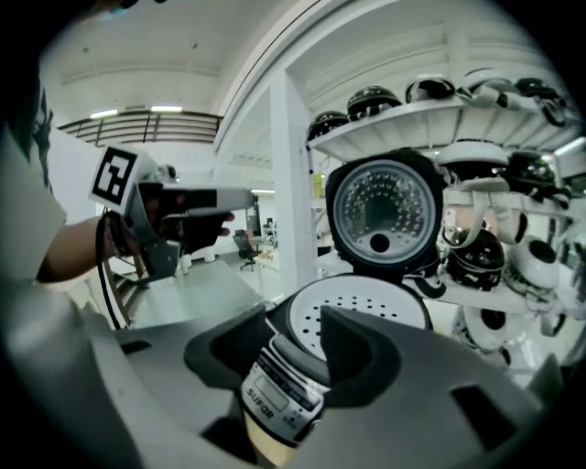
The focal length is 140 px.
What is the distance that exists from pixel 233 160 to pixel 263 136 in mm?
1016

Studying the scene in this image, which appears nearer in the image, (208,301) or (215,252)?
(208,301)

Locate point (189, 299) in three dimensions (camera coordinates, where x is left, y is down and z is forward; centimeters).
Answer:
(165.6, 99.1, 177.2)

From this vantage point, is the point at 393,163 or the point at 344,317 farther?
the point at 393,163

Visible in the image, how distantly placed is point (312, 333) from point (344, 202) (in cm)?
29.6

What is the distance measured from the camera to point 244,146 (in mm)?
2441

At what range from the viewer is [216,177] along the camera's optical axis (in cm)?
355.8

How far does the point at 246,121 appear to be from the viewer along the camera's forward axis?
4.692 feet

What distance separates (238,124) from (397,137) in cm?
186.2

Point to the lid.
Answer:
(380, 213)

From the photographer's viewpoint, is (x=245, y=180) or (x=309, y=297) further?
(x=245, y=180)

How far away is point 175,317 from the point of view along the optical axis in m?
1.333

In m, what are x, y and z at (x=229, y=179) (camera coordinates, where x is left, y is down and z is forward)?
(1.995, -1.780, 3.882)

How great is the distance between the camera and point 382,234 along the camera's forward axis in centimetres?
29.4

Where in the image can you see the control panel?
(275, 394)

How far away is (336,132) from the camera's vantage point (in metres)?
0.675

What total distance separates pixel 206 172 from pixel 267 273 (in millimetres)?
3354

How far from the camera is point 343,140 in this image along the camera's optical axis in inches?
30.10

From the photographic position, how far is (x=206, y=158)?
2.538 m
